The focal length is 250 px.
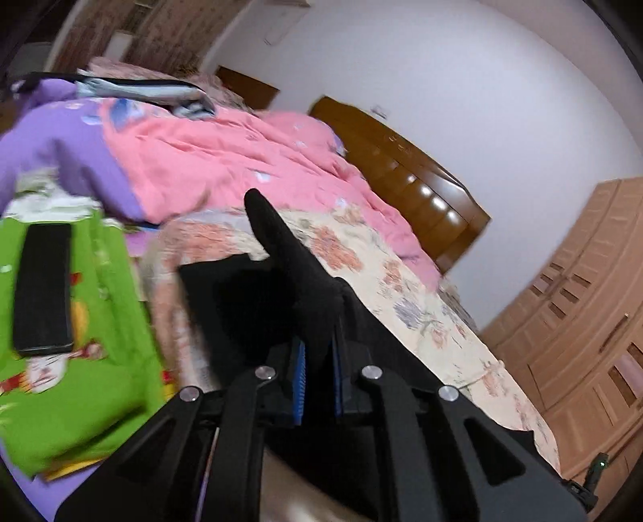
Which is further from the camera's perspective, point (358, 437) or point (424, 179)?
point (424, 179)

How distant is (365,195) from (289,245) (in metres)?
1.37

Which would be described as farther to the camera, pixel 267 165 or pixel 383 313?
pixel 267 165

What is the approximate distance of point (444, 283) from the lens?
5.619ft

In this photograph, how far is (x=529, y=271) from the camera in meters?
1.44

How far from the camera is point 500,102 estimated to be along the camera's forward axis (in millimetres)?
1285

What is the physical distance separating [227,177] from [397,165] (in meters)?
1.58

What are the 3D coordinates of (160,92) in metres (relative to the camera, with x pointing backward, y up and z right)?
(-0.406, 0.431, -0.399)

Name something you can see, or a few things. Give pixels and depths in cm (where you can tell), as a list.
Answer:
- pink quilt [225, 160]
- green printed cloth [80, 361]
- black pants [288, 257]: 12.3 cm

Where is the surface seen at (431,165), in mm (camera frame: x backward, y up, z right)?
(-1637, 762, 840)

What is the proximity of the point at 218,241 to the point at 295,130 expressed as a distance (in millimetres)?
1373

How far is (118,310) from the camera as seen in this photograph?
0.599ft

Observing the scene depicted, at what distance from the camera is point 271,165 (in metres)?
0.74

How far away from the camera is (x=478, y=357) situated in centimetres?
47.0

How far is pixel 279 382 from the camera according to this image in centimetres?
7.1

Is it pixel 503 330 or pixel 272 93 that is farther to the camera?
pixel 272 93

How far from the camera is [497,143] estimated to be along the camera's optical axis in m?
1.40

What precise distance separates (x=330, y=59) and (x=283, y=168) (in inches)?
81.53
